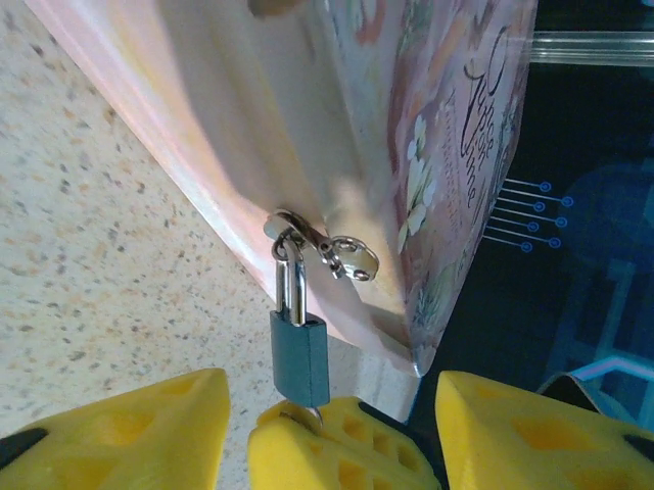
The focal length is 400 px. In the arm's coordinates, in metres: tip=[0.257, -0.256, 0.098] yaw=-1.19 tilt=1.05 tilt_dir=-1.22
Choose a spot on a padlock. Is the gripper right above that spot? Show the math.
Padlock: at (298, 334)
Going straight down, the gripper lands at: (108, 284)
Error right in the picture ≈ 0.012 m
Error up in the picture ≈ 0.000 m
Picture right, in the arm's axes = (cos(yaw), sin(yaw)) = (cos(-1.19), sin(-1.19)) = (0.372, -0.928)
Picture up, in the arm's axes = (-sin(yaw), cos(yaw)) = (0.928, 0.372)
Move = error right × picture right + error up × picture up = 0.012 × (0.372, -0.928) + 0.000 × (0.928, 0.372) = (0.004, -0.011) m
Target = tip + move = (0.257, -0.256) + (0.004, -0.011) = (0.261, -0.267) m
Distance to move = √(0.004² + (-0.011)²) = 0.012 m
Lined up (within 0.02 m)? 0.012 < 0.02, so yes
